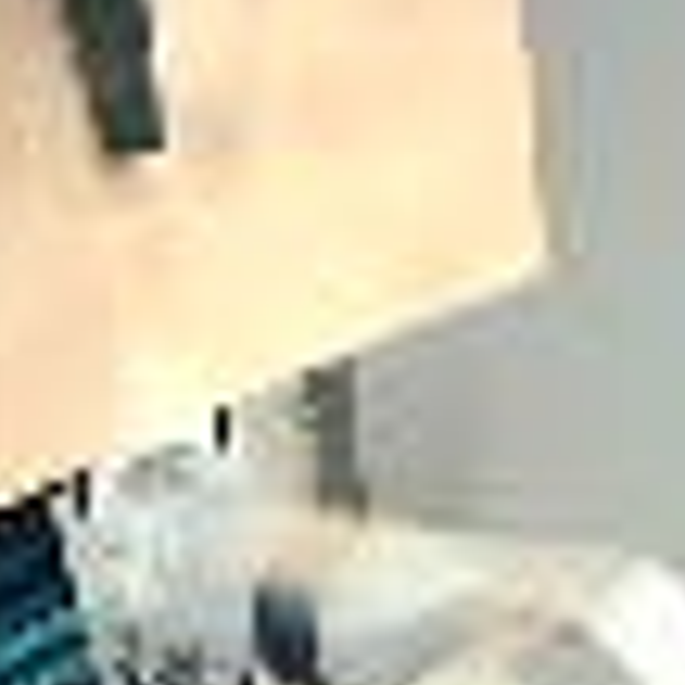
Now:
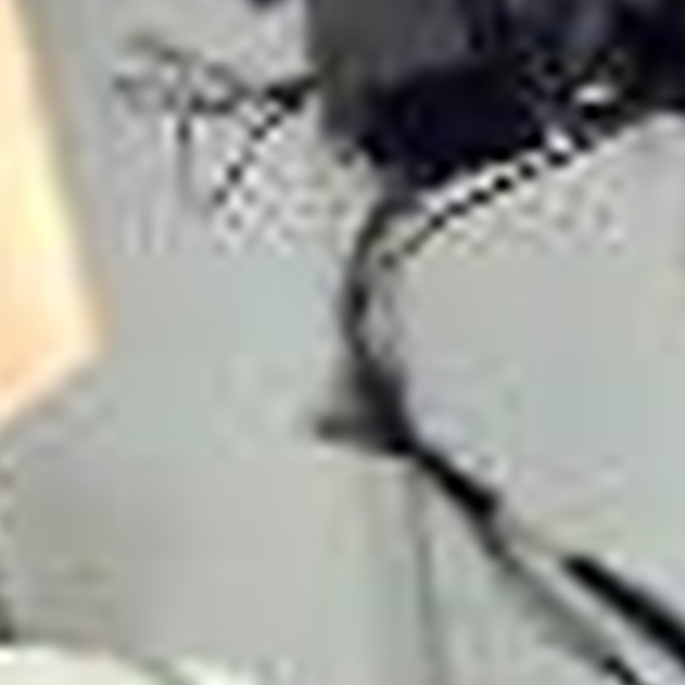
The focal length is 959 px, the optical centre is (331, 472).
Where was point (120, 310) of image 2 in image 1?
[544, 261]
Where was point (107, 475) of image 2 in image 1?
[499, 434]
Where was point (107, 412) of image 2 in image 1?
[512, 367]
